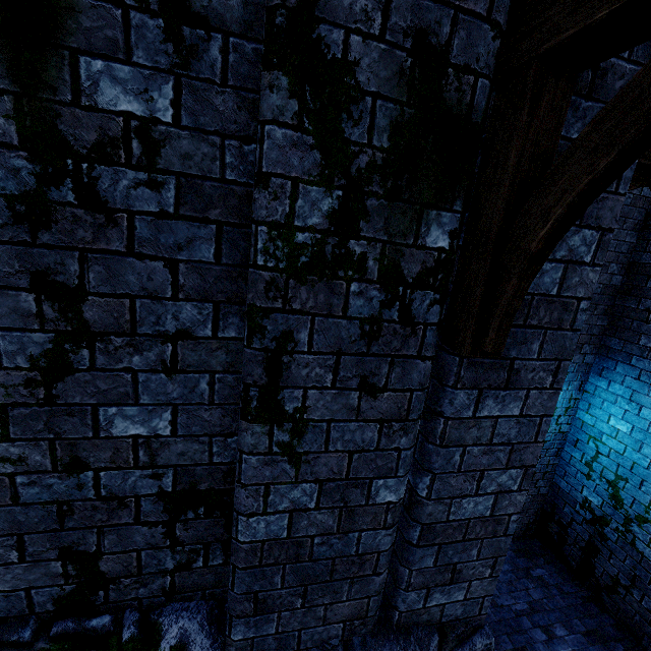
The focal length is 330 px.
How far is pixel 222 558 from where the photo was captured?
211 cm

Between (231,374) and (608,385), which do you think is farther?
(608,385)

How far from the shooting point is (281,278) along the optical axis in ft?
4.66

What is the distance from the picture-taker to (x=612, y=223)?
175 centimetres

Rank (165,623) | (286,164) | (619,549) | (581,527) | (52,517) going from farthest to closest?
(581,527) → (619,549) → (165,623) → (52,517) → (286,164)

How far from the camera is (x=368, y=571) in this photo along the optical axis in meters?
2.04

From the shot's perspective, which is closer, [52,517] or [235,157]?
[235,157]

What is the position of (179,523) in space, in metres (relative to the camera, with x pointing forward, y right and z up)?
(1.97, -0.88, -1.20)

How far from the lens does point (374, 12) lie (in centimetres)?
123

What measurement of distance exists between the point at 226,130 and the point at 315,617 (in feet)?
9.20

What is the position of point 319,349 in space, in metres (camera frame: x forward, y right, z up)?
(1.55, -0.03, -0.11)

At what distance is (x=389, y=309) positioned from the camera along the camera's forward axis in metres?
1.58

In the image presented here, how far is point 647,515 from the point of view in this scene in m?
5.37

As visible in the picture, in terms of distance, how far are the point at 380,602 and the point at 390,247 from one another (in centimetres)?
251

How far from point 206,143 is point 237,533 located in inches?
77.3

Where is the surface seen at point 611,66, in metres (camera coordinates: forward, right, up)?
(1.50, 1.32, 1.20)

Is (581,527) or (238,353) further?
(581,527)

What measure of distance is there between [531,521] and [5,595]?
28.3 feet

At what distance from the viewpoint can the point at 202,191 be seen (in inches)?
59.7

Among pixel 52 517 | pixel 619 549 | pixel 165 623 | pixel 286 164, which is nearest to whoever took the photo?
pixel 286 164

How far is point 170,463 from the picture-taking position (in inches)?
72.7

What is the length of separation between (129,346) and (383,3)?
1.83 meters

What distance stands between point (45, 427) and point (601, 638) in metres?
8.47
